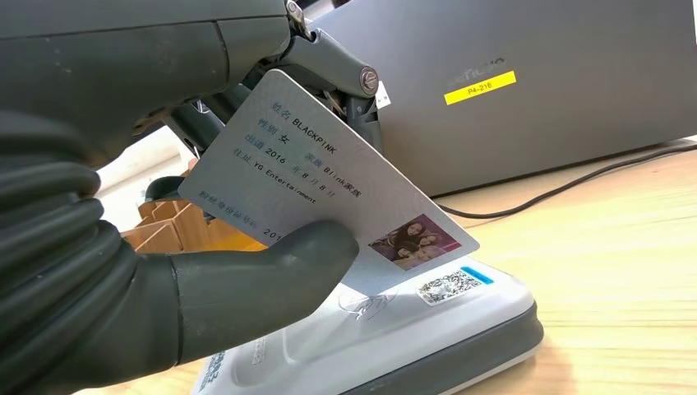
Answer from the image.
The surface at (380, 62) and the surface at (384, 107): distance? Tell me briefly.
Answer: My estimate is 5.2cm.
